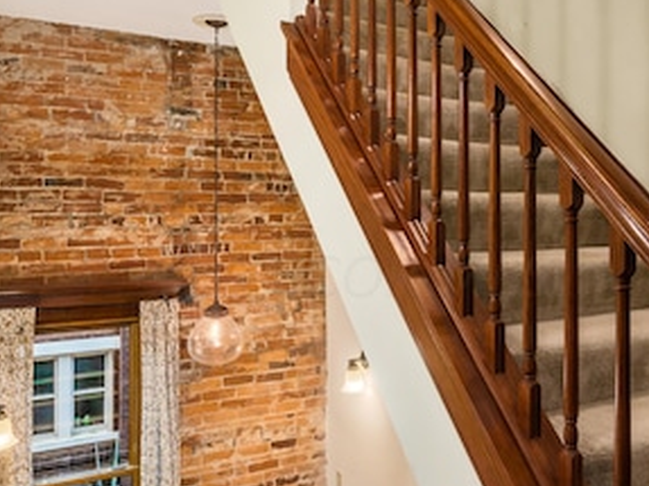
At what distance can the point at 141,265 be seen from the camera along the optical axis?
4.43 m

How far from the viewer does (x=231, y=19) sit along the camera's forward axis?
3.05m

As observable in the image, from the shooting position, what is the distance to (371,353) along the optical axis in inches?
77.1

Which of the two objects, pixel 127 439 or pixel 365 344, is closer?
pixel 365 344

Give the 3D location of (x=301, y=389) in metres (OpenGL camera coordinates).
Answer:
(-0.14, -1.03, -4.91)

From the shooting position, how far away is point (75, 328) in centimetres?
431

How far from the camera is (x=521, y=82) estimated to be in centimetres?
135

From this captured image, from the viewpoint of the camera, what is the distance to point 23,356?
4.09 meters

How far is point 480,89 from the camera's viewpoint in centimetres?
299

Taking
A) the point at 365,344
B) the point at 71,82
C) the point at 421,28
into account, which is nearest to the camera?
the point at 365,344

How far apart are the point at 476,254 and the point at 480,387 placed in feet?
1.94

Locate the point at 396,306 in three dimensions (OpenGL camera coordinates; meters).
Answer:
(0.19, -0.17, -1.80)

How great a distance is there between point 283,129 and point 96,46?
2335 mm

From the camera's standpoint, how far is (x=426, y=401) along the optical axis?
5.52 feet

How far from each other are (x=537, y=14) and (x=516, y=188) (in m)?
0.95

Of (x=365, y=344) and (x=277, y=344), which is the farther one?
(x=277, y=344)

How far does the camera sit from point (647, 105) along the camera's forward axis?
2356 millimetres

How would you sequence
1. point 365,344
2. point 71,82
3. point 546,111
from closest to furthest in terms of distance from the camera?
point 546,111 → point 365,344 → point 71,82

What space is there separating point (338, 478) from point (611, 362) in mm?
3420

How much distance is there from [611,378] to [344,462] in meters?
3.25

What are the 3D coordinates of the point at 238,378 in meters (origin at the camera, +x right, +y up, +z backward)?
(-0.55, -0.91, -4.73)

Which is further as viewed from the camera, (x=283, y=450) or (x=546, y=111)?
(x=283, y=450)

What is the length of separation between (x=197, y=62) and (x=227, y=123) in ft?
1.34
